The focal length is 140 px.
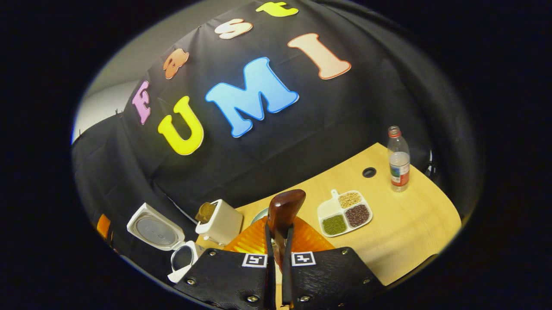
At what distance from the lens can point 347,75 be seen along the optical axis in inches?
15.59

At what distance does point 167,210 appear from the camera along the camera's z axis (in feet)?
2.29

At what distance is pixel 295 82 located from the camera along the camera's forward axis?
44.7cm

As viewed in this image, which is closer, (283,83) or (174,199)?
(283,83)

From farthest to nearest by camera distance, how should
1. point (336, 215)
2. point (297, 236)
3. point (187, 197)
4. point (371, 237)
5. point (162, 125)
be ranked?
1. point (187, 197)
2. point (162, 125)
3. point (336, 215)
4. point (371, 237)
5. point (297, 236)

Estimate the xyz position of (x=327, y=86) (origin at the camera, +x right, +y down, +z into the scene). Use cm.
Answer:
(19.4, -30.8, 43.4)

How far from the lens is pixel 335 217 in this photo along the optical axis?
0.36 meters

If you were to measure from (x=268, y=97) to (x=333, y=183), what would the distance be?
0.46 meters

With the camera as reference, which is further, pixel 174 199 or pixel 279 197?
pixel 174 199

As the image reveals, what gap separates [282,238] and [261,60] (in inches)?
24.32

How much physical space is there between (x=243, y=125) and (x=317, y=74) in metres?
0.38

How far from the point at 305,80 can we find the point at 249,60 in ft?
0.82

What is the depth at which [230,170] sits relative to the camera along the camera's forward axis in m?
0.64

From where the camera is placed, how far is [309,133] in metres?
0.52

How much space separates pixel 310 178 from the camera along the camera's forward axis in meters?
0.62

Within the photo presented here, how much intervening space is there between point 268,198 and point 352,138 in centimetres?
50.4

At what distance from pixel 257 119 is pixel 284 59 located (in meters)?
0.31

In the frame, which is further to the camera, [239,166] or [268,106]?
[239,166]

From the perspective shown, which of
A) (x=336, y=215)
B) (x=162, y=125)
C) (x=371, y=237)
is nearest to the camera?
(x=371, y=237)

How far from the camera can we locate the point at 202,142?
0.59m

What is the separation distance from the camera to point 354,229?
0.938 feet

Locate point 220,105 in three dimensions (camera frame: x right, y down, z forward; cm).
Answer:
(-24.2, -25.2, 51.7)

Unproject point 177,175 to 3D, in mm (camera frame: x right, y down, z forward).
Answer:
(-612, 127, 680)
